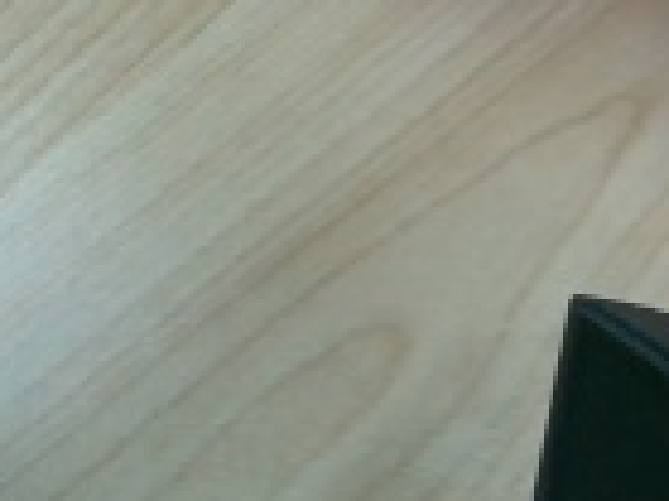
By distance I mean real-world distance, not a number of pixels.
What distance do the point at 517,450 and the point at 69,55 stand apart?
0.078m

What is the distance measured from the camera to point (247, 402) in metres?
0.123

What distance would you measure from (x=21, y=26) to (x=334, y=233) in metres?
0.054

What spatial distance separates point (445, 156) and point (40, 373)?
60 millimetres

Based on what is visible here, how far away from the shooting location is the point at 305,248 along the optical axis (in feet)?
0.443

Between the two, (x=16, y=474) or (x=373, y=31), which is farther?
(x=373, y=31)

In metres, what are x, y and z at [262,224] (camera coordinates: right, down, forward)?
(-0.010, -0.003, 0.136)

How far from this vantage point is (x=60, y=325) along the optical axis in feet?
0.407

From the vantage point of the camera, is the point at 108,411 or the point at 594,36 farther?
the point at 594,36

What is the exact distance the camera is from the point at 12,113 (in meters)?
0.138

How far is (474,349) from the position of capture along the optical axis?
13.2 cm

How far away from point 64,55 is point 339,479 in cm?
7.0

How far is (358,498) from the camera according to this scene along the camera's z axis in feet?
0.393

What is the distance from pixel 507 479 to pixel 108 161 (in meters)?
0.063

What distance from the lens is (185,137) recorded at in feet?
0.462

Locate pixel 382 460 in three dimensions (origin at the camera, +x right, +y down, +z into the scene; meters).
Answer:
(0.005, 0.024, 0.123)

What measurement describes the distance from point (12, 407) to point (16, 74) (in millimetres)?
49

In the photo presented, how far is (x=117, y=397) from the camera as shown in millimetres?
121

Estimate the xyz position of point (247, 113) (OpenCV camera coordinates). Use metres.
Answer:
(-0.012, -0.018, 0.144)

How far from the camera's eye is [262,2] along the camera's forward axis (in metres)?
0.154
